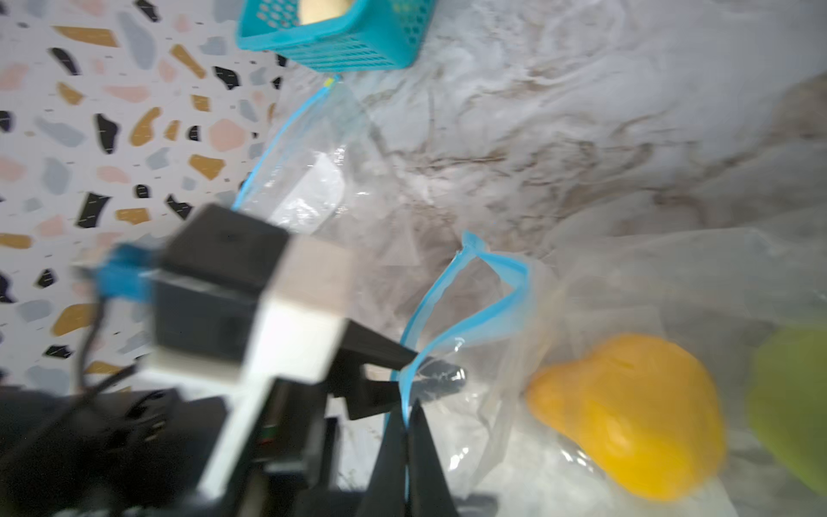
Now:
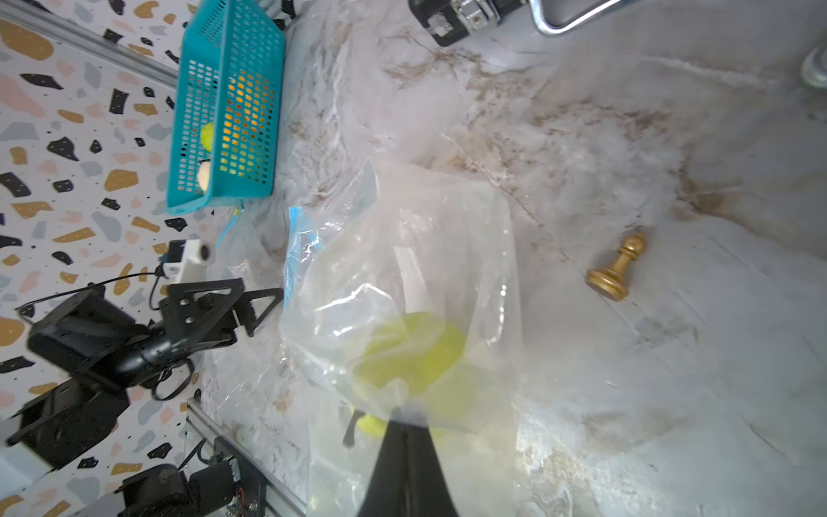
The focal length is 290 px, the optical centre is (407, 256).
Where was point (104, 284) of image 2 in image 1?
[118, 125]
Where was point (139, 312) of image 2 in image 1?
[158, 179]
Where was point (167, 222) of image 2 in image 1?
[216, 71]
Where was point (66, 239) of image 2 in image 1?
[75, 35]
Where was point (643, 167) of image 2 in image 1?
out of view
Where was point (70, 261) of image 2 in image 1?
[76, 71]
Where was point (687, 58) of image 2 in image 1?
out of view
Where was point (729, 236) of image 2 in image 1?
out of view
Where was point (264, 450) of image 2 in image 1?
hidden
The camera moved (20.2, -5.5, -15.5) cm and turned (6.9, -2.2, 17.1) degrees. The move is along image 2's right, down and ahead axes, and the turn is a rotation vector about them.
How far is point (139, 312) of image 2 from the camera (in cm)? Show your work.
Same point in image 1: (158, 179)
Lens distortion: small
Without the rotation = (158, 179) rotated by (-6.9, 2.2, -17.1) degrees = (173, 288)
Shift in x = 173 - 139 = 34 px
Pixels from centre = 173 - 407 = -234 px
Depth = (focal length × move right - pixels from centre × move ahead) / shift = (290 × 20.2 - (-234) × (-15.5)) / 34 = (5858 - 3627) / 34 = 2231 / 34 = 65.6 cm
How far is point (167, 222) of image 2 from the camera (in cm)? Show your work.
Same point in image 1: (216, 71)
Lens distortion: small, but non-square pixels can throw off triangulation
Estimated depth ≈ 69.6 cm
